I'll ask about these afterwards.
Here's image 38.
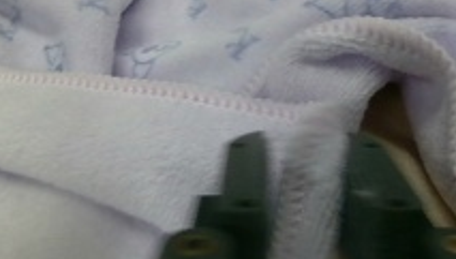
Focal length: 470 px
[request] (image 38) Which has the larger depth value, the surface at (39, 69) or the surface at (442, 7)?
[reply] It would be the surface at (39, 69).
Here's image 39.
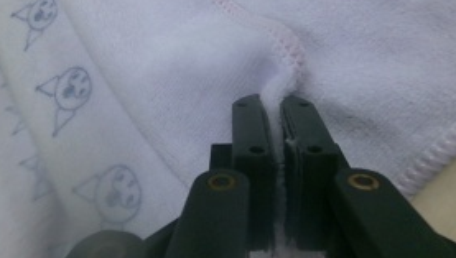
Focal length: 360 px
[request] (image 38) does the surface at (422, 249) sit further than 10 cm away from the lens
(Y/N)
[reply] N
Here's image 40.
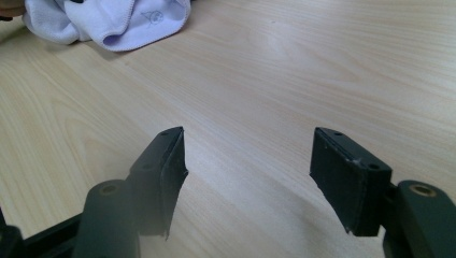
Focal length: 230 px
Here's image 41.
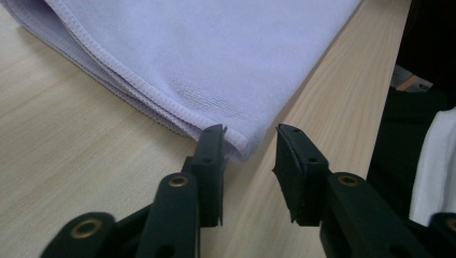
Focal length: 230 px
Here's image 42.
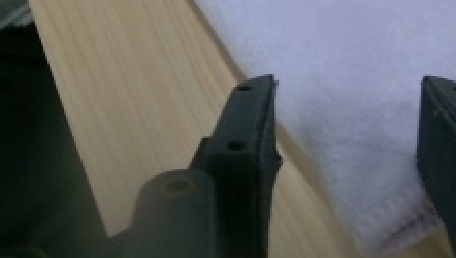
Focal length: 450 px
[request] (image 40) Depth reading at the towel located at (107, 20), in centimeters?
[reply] That's 29.0 cm.
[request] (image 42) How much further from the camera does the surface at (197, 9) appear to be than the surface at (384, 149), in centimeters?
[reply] By about 7.2 cm.
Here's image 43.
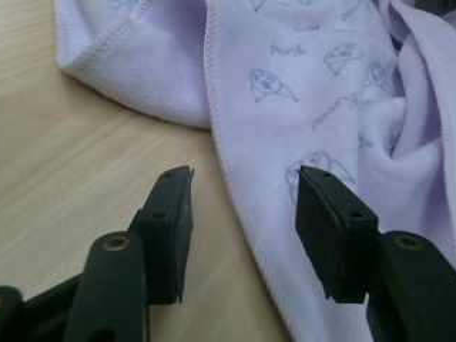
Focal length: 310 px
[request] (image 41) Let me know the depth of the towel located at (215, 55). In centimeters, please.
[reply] Close to 19.0 cm.
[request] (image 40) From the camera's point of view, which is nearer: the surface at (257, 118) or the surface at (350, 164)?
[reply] The closer one is the surface at (350, 164).
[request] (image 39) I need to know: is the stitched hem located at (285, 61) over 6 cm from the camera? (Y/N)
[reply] Y
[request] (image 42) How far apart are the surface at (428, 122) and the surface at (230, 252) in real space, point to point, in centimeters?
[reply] Best guess: 4.7 cm.
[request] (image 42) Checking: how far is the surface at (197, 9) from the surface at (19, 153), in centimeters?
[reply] I get 14.7 cm.
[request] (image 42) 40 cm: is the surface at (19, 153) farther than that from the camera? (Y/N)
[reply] N
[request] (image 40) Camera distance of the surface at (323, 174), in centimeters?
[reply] Close to 9.0 cm.
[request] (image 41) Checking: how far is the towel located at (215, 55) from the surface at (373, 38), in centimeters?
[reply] Around 22.3 cm, point to point.
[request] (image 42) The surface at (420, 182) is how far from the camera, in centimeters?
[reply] The surface at (420, 182) sits about 11.0 cm away.
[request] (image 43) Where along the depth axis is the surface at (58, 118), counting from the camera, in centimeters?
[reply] Depth: 13.1 cm.
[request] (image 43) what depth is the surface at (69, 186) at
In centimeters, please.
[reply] The camera is 11.9 cm from the surface at (69, 186).
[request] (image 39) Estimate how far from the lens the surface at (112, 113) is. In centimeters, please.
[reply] The surface at (112, 113) sits about 16.6 cm away.
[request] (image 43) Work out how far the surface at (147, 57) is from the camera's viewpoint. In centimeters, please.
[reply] Its depth is about 14.3 cm.
